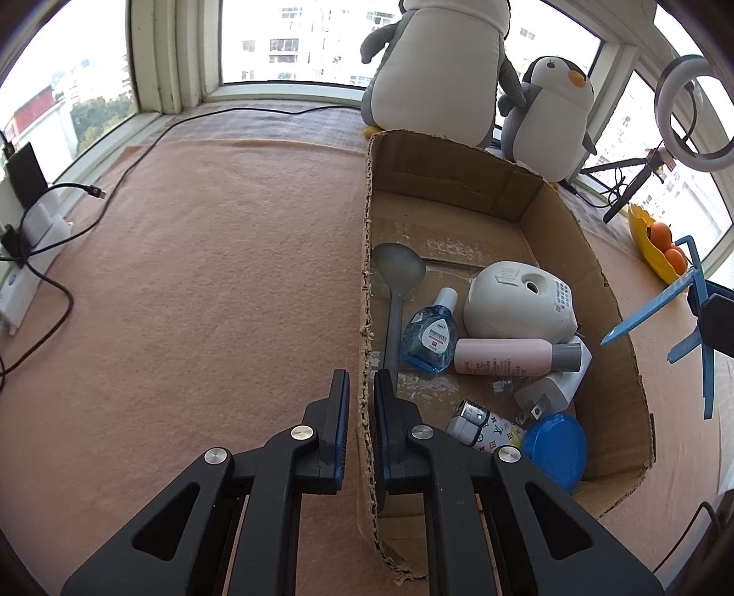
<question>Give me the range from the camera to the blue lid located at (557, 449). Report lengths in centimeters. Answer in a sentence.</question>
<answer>The distance from the camera to the blue lid located at (557, 449) is 10.7 centimeters.</answer>
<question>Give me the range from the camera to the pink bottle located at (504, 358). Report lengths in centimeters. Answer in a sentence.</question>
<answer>The distance from the camera to the pink bottle located at (504, 358) is 13.1 centimeters.</answer>
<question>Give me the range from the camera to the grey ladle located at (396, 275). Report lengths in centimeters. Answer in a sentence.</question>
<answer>The distance from the camera to the grey ladle located at (396, 275) is 17.8 centimeters.</answer>
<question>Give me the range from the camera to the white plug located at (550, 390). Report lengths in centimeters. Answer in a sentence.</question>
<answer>The distance from the camera to the white plug located at (550, 390) is 11.9 centimeters.</answer>
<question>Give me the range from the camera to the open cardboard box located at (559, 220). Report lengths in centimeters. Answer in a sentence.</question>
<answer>The distance from the camera to the open cardboard box located at (559, 220) is 19.0 centimeters.</answer>
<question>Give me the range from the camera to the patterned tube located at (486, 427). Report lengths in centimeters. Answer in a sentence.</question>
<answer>The distance from the camera to the patterned tube located at (486, 427) is 12.6 centimeters.</answer>
